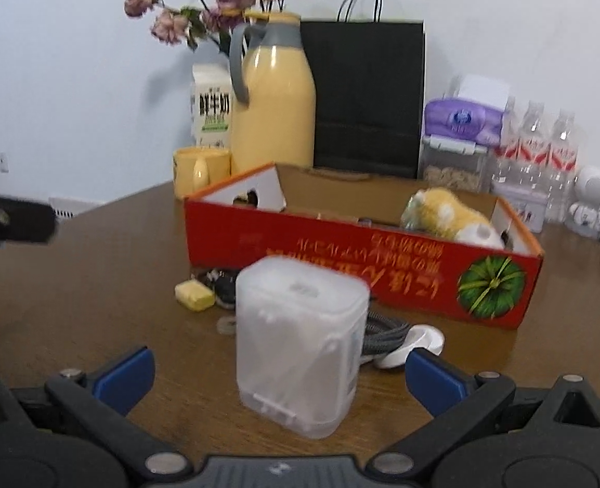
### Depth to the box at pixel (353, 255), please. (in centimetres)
31.9 centimetres.

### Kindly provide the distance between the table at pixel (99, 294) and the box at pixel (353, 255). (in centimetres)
23.0 centimetres.

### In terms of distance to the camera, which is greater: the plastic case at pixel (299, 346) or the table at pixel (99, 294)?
The table.

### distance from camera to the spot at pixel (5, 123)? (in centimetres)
119.2 centimetres.

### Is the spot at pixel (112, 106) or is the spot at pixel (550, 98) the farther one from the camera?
The spot at pixel (112, 106).

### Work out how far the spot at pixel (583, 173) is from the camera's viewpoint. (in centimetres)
57.9 centimetres.

